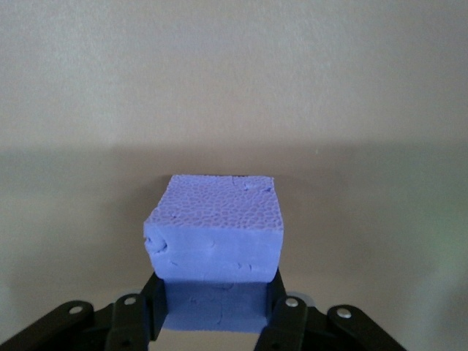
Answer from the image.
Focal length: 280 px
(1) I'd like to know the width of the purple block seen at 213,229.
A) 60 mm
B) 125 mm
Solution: A
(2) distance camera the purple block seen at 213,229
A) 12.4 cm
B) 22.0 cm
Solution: A
